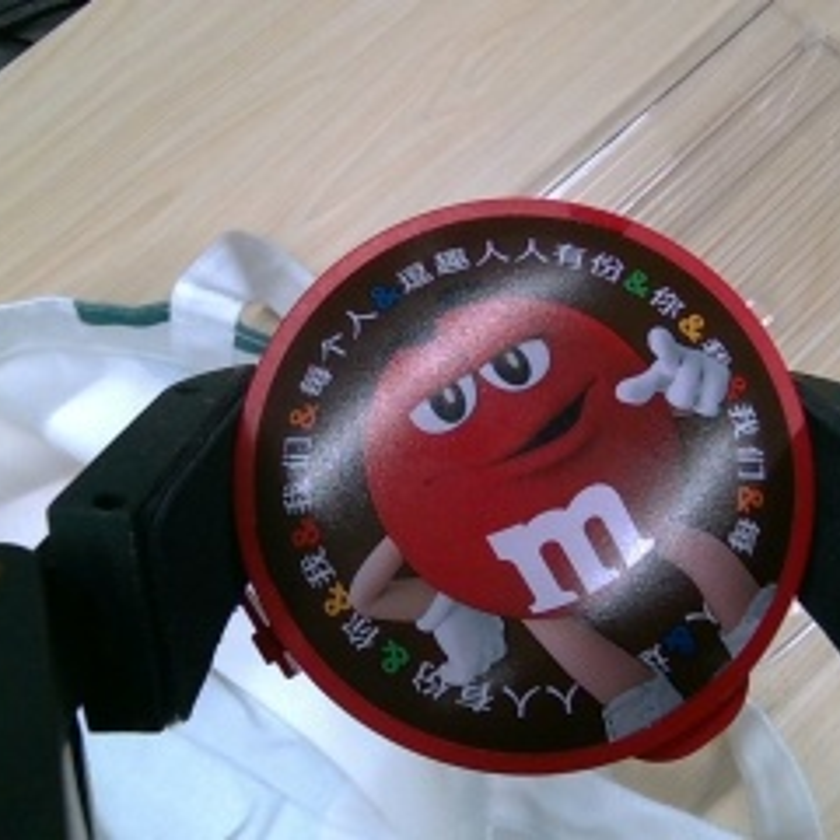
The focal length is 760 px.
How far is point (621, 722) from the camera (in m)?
0.078
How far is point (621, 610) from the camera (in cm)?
7.9
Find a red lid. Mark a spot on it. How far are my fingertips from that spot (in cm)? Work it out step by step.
Where the fingertips would meet: pixel (526, 470), depth ~ 11.4 cm
Red lid: pixel (526, 456), depth ~ 8.1 cm
Ahead = object depth - fingertip depth = 8.1 - 11.4 = -3.3 cm
Right of the fingertips ~ -0.3 cm
Down from the fingertips ~ -0.4 cm
Distance = sqrt(ahead**2 + right**2 + down**2) = sqrt((-3.3)**2 + (-0.3)**2 + (-0.4)**2) = 3.3 cm
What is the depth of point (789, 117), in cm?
35.1
